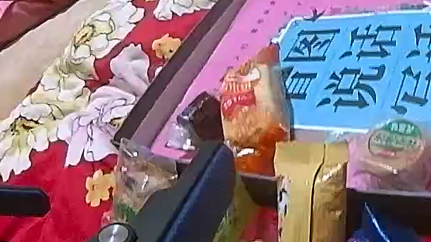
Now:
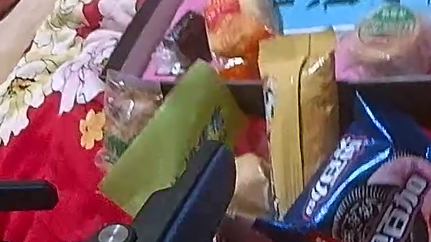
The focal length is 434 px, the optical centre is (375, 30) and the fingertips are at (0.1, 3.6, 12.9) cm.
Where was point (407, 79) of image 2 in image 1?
[411, 194]
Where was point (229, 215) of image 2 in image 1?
out of view
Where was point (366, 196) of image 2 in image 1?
out of view
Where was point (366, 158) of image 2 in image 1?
out of view
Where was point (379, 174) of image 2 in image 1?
out of view
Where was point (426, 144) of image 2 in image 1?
out of view
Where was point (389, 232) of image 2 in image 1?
out of view
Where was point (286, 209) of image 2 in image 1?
out of view
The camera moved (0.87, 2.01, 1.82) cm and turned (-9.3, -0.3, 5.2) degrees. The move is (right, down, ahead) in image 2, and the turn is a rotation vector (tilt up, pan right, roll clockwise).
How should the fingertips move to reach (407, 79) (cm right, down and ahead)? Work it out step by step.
Same point in image 1: (411, 194)
Lens distortion: too large to triangulate
Depth ≈ 16.2 cm
Right of the camera = (x − centre x) × depth ÷ focal length = (407 − 375) × 16.2 ÷ 434 = 1.2 cm
Down from the camera = (y − centre y) × depth ÷ focal length = (79 − 30) × 16.2 ÷ 434 = 1.8 cm
From the fingertips = (right, down, depth) − fingertips = (1.2, 1.8, 16.2) − (0.1, 3.6, 12.9) = (1.1, -1.8, 3.3) cm
Would the fingertips close on that exact spot? no
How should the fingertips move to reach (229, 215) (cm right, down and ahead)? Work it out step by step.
Same point in image 1: out of view, so can't triangulate
Depth ≈ 16.2 cm
Right of the camera ≈ -6.1 cm
Down from the camera ≈ 7.8 cm
From the fingertips = (right, down, depth) − fingertips = (-6.1, 7.8, 16.2) − (0.1, 3.6, 12.9) = (-6.2, 4.2, 3.3) cm
Would the fingertips close on that exact spot? no
